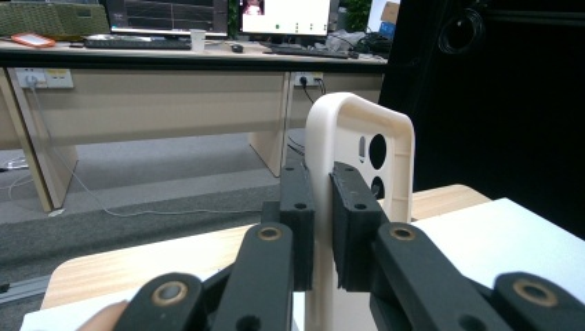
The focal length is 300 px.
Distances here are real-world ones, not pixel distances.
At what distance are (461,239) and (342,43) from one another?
1687mm

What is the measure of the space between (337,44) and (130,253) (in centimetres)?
181.7

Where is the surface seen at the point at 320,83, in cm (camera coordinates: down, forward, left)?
(-46.7, 168.6, -16.1)

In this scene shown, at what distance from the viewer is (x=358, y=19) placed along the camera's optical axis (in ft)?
8.636

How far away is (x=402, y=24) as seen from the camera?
126.1cm

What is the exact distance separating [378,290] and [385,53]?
83.26 inches

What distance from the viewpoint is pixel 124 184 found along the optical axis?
1.725 meters

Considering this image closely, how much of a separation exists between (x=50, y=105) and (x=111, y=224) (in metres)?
0.583

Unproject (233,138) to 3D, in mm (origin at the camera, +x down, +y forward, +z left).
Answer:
(-226, 2448, 475)

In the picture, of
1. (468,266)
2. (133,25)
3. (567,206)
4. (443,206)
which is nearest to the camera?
(468,266)

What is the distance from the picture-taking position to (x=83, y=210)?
4.881 feet

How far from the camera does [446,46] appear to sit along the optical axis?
122.9cm

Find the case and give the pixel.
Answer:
(385, 156)

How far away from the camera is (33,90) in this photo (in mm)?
1216

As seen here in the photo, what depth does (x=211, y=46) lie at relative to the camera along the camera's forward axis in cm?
153.2

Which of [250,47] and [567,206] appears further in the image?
[250,47]

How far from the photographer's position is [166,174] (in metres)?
1.871

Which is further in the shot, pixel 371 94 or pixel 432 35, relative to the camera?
pixel 371 94
